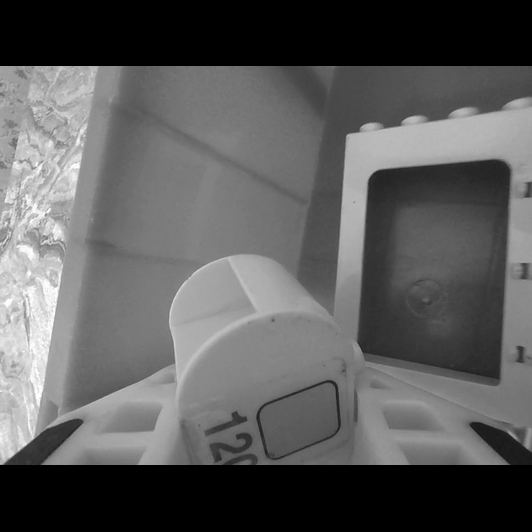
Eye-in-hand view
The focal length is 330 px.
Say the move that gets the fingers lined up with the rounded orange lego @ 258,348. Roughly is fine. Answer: The horizontal and vertical correction to target the rounded orange lego @ 258,348 is 0.00m to the left and 0.03m up.
